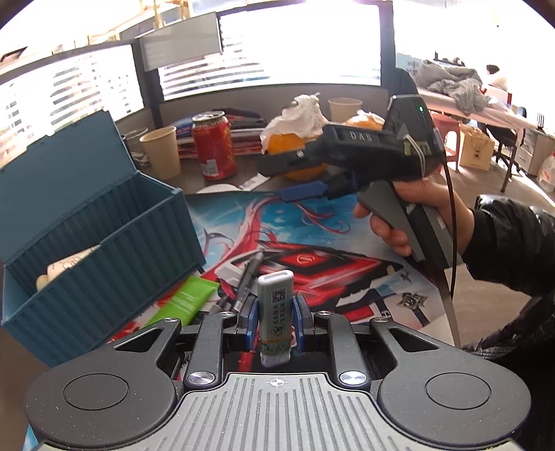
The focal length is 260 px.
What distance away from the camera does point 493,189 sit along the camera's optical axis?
1707mm

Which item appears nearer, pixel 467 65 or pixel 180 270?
pixel 180 270

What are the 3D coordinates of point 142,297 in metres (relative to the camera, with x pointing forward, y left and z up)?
(0.233, 0.138, -0.058)

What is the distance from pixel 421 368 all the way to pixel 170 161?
0.523m

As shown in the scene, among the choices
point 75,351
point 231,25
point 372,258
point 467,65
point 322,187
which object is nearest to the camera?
point 75,351

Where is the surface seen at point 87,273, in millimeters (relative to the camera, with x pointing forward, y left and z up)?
(176, 163, -28)

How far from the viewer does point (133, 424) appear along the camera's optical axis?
36 millimetres

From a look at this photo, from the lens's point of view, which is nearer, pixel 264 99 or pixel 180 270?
pixel 180 270

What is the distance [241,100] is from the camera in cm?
58.6

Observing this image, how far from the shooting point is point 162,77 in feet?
1.905

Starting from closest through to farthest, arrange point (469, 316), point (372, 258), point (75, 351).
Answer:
1. point (75, 351)
2. point (372, 258)
3. point (469, 316)

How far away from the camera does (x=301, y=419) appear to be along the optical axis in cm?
4.3

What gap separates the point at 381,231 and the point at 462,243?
10.6cm

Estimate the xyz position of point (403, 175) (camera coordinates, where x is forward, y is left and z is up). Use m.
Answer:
(0.222, -0.120, 0.062)

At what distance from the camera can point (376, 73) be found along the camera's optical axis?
0.480m

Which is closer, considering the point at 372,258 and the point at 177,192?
the point at 177,192

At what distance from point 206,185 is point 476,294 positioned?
1302mm

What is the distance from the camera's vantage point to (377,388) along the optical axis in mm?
53

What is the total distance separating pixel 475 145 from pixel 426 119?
8.517ft

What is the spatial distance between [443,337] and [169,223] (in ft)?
0.913

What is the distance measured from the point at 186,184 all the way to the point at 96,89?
14.49 inches

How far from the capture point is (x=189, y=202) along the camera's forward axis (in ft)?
1.302

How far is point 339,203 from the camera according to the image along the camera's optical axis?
0.361 m
